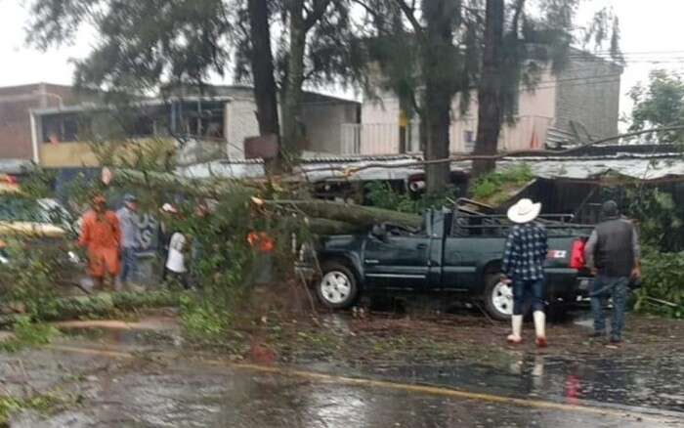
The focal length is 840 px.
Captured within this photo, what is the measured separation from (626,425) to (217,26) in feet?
39.5

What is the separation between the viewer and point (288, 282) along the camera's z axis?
10.4 meters

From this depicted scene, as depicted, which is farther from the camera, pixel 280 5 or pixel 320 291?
pixel 280 5

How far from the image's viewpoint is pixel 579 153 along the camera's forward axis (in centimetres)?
2069

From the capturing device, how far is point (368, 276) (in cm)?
1304

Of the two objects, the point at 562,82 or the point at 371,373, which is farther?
the point at 562,82

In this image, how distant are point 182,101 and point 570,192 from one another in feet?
26.5

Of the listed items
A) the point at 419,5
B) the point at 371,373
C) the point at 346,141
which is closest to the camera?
the point at 371,373

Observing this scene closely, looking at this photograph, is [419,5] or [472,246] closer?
[472,246]

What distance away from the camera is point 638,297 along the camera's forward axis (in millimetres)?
13211

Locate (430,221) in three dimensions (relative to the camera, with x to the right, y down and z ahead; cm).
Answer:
(134, 11, 1274)

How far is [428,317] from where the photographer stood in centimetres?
1252

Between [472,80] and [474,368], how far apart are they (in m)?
9.44

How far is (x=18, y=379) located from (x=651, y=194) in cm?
1114

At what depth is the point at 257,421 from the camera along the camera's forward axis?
6336mm

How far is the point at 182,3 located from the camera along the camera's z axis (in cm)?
1443

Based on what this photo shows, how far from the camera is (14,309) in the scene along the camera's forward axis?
8461 mm

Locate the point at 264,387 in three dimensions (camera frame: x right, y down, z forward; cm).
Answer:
(-69, 155, 747)

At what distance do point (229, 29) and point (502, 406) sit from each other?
1178 cm

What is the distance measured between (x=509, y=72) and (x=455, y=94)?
115cm

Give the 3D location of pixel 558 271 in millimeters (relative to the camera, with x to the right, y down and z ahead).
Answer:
(3015, 796, 11680)

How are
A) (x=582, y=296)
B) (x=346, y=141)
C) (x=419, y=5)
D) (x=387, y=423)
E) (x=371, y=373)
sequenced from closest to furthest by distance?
(x=387, y=423) < (x=371, y=373) < (x=582, y=296) < (x=419, y=5) < (x=346, y=141)

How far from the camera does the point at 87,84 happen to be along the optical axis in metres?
15.5
